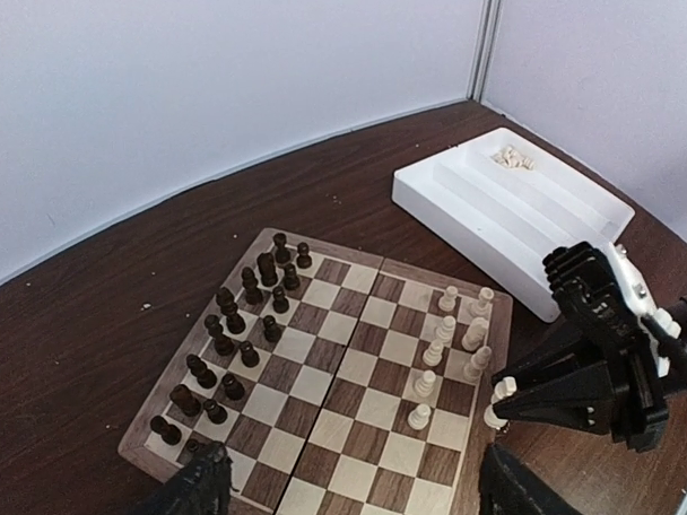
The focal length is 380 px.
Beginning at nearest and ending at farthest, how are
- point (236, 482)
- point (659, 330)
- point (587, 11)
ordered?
point (659, 330)
point (236, 482)
point (587, 11)

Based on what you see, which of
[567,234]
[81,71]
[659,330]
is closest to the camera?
[659,330]

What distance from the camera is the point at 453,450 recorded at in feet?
0.866

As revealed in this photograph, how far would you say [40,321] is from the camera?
0.361 metres

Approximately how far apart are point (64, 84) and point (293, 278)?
0.379 meters

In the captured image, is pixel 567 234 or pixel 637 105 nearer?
pixel 567 234

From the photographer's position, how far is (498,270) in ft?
1.317

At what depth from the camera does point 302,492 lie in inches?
9.47

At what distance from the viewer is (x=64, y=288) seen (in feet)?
1.300

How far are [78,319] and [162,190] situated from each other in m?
0.238

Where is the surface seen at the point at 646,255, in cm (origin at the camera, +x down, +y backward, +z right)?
(-0.6, -45.0, 45.8)

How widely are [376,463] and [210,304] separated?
21.6 centimetres

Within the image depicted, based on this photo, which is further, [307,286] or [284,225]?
[284,225]

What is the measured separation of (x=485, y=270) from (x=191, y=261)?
34.5cm

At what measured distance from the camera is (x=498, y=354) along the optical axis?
12.73 inches

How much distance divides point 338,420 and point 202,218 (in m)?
0.326

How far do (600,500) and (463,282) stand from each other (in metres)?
0.261

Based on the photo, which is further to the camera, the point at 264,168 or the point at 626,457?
the point at 264,168

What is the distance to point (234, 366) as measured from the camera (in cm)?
31.3

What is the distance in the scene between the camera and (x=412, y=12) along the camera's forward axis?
58.5 cm

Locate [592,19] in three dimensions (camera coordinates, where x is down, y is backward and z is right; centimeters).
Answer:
(-44.6, -50.5, 45.6)

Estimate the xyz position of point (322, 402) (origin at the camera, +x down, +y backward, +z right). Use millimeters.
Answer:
(117, -293, -17)

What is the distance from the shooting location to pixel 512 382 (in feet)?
0.698
